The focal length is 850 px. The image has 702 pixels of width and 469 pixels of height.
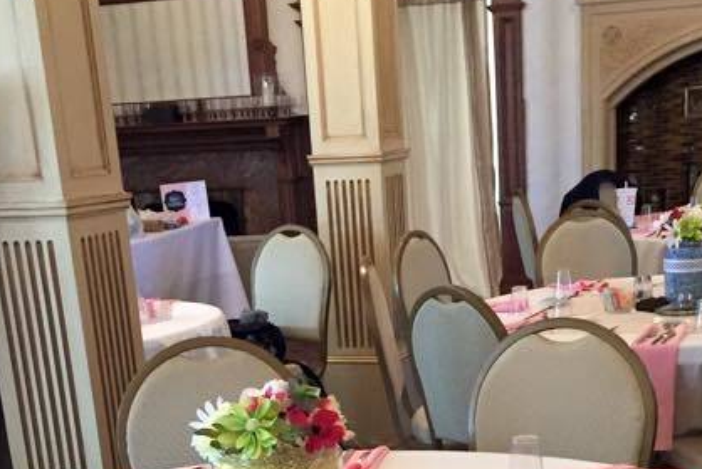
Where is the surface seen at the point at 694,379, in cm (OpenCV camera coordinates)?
(95, 40, 229)

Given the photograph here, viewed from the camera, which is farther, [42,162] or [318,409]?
[42,162]

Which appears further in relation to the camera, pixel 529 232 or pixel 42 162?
pixel 529 232

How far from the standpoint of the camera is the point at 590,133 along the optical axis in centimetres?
614

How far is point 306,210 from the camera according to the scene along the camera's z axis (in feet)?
22.4

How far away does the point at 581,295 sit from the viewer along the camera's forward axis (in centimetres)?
303

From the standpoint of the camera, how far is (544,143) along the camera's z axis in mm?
6382

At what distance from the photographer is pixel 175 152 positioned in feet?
23.0

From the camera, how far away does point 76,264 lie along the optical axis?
2390mm

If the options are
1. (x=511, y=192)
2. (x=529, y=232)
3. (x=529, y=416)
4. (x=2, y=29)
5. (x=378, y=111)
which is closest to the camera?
(x=529, y=416)

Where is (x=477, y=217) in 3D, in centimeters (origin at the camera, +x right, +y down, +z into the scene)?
(110, -15, 725)

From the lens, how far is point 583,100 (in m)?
6.11

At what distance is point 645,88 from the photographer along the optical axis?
6.16 m

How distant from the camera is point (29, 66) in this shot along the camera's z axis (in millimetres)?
2316

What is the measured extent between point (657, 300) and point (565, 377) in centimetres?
116

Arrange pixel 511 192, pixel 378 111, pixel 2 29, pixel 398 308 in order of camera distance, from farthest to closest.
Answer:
pixel 511 192 > pixel 378 111 > pixel 398 308 > pixel 2 29

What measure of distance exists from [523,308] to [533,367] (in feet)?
3.54

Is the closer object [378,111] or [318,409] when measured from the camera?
[318,409]

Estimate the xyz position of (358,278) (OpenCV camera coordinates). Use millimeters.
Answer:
(36, 194, 3771)

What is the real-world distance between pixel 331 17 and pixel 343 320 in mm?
1333

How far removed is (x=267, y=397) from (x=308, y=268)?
2.52 metres

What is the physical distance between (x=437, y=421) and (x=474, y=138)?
486 centimetres

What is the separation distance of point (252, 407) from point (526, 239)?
3867mm
